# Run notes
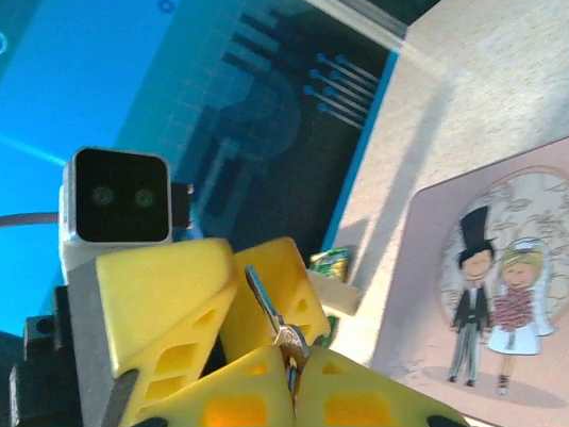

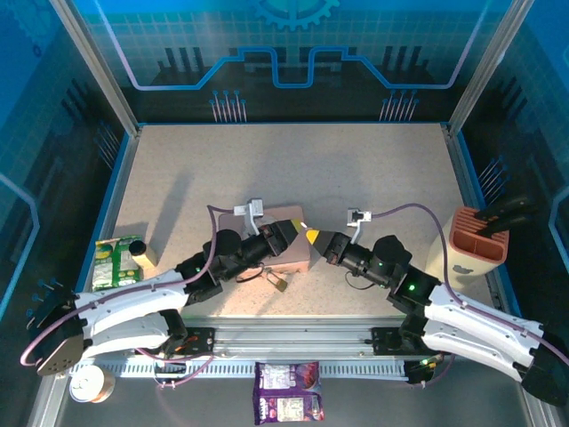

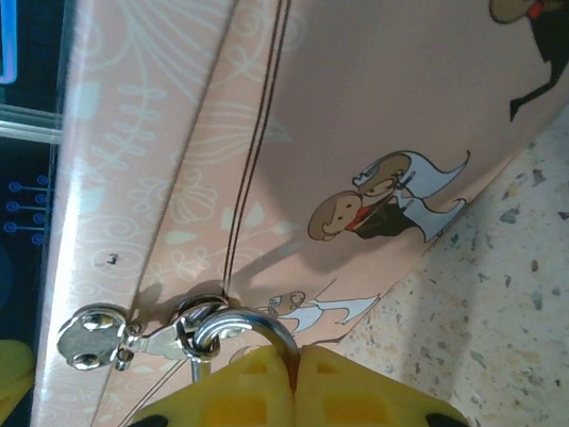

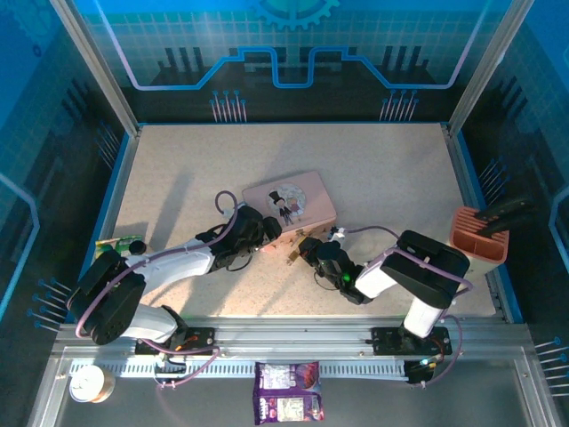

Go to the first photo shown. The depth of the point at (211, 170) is 76 centimetres.
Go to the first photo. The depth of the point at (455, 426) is 6 centimetres.
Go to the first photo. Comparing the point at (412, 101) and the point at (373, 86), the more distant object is the point at (373, 86).
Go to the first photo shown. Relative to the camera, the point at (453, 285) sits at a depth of 29 centimetres.
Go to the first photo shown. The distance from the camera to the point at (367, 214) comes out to 66 centimetres.
